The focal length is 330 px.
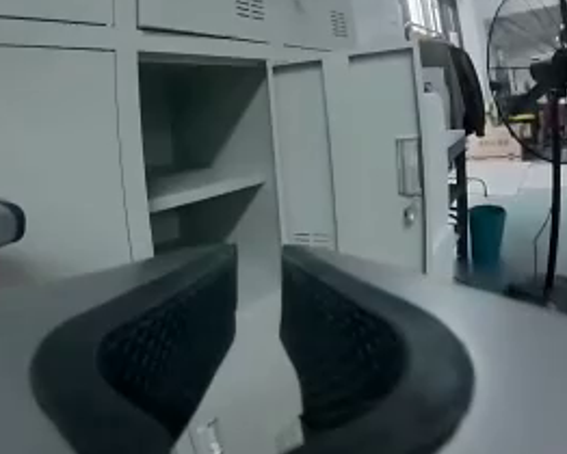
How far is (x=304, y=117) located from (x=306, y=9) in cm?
25.0

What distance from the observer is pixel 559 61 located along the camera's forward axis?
0.978 metres

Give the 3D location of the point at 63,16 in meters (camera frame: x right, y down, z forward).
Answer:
(-0.257, -0.218, 0.271)

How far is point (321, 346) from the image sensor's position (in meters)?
0.107

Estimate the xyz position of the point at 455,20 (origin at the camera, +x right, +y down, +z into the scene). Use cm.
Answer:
(282.0, -298.9, 408.8)

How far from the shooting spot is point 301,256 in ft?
0.365

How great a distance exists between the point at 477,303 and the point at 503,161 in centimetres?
469.4

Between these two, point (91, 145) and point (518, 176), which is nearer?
point (91, 145)

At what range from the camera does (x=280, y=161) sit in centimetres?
57.2

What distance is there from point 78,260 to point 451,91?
244.5 cm

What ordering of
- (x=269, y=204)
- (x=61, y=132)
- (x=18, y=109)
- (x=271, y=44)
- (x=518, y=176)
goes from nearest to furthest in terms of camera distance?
1. (x=18, y=109)
2. (x=61, y=132)
3. (x=271, y=44)
4. (x=269, y=204)
5. (x=518, y=176)

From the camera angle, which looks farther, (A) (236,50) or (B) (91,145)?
(A) (236,50)

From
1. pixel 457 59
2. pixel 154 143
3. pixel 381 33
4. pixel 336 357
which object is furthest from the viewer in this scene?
pixel 457 59

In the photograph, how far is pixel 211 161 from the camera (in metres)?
0.740

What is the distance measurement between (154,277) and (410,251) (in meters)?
0.539

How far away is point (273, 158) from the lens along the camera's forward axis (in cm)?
59.8

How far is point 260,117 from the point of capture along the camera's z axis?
23.13 inches

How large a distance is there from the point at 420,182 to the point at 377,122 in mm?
121

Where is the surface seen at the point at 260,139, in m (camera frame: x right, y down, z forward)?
(-0.043, -0.162, 0.605)

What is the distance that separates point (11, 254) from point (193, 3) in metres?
0.400

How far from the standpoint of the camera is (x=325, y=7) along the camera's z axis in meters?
0.606

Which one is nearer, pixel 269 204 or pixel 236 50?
pixel 236 50

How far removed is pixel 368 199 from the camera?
553 millimetres
